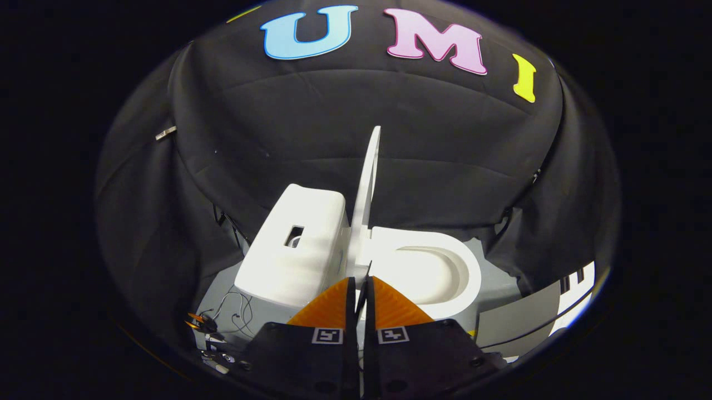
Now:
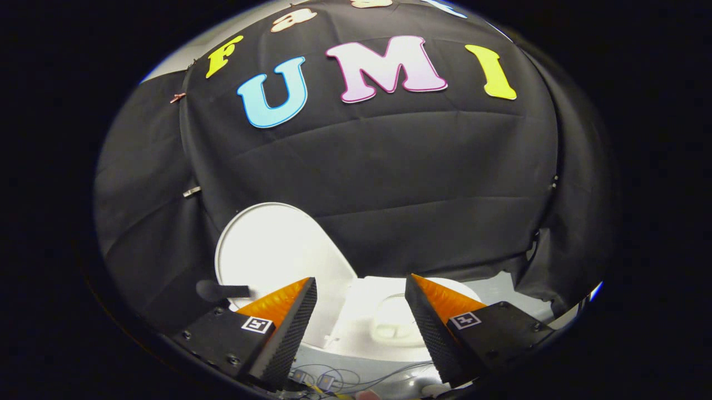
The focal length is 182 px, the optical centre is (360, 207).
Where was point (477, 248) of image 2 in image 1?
[460, 211]
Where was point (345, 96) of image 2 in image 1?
[391, 49]
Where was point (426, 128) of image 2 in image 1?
[456, 99]
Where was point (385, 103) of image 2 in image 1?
[428, 67]
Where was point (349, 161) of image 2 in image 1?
[373, 109]
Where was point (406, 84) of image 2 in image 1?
[453, 60]
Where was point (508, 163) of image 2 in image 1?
[508, 147]
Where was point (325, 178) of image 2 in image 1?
[341, 120]
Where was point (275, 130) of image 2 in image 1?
[295, 63]
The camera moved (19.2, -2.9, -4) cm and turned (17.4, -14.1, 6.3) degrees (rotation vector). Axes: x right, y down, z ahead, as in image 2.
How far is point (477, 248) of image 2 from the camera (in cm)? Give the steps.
Same point in image 1: (460, 211)
Lens distortion: too large to triangulate
Depth: about 75.1 cm
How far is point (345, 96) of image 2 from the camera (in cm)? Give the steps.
Same point in image 1: (391, 49)
Lens distortion: too large to triangulate
Depth: about 51.1 cm
